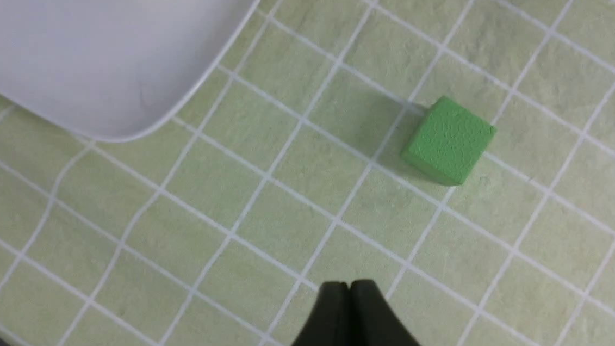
Report the depth value at the surface at 118,115. Reply in plain English. Approximately 29.5 centimetres.
Is the surface at 85,312 out past 60 centimetres from the camera? True or false? false
The surface at 126,245 — depth? Reply in plain English. Roughly 29.7 centimetres from the viewpoint.
Please estimate how far the surface at 85,312 lies from the surface at 118,115. Reply in plain English. Around 11.8 centimetres.
Please tell me the depth of the surface at 393,284 as seen from the camera. Reply in plain English. Its depth is about 28.6 centimetres.
Find out if the surface at 232,345 is farther than 20 centimetres from the camera
True or false? true
Camera distance of the surface at 184,284? Reply in plain English. Roughly 29.3 centimetres from the viewpoint.
